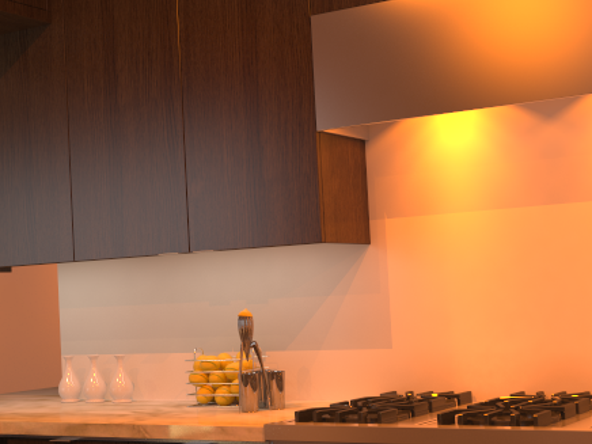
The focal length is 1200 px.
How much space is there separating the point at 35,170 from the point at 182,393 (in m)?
0.86

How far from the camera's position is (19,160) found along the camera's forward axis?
12.6 feet

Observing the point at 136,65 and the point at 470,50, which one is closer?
the point at 470,50

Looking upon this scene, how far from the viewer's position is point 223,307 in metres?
3.80

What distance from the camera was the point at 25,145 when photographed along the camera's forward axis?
3824 mm

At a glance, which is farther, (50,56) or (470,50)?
(50,56)

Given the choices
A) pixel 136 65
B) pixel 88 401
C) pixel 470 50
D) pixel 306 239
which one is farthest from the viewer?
pixel 88 401

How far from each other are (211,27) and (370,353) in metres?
1.05

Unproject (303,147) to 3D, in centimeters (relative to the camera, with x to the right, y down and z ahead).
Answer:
(2, -20, 334)

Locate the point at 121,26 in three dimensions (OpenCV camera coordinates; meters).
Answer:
(-0.53, -0.60, 3.65)

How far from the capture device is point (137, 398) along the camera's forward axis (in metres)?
3.95

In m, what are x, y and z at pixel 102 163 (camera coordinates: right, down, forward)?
(-0.59, -0.18, 3.67)

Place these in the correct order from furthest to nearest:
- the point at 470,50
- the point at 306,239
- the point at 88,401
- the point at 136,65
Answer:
the point at 88,401 → the point at 136,65 → the point at 306,239 → the point at 470,50

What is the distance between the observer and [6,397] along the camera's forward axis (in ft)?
14.1

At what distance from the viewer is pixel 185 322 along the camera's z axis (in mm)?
3870

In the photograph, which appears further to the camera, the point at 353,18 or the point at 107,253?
the point at 107,253

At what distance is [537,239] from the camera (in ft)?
10.9

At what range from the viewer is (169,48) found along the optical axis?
3562 mm

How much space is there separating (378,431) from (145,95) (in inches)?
52.7

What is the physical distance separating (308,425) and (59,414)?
0.95m

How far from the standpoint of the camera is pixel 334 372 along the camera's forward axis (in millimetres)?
3609

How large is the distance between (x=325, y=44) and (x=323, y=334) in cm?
88

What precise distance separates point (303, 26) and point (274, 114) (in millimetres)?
253
